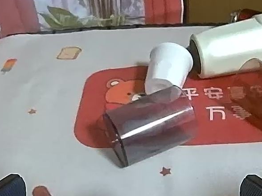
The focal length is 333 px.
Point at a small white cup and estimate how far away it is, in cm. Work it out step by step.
Location: (169, 67)
Edges: (147, 66), (188, 73)
Apparent size = sqrt((188 - 147)^2 + (73 - 66)^2) = 42 px
Real size: about 5.7 cm
Depth = focal length * real size / apparent size = 333 * 5.7 / 42 = 45.2 cm
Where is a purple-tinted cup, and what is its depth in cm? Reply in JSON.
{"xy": [149, 127], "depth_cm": 35.5}
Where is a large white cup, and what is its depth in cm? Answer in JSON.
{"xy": [239, 51], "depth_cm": 45.9}
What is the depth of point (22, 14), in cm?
81.8
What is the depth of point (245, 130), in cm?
40.8
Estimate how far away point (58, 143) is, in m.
0.416
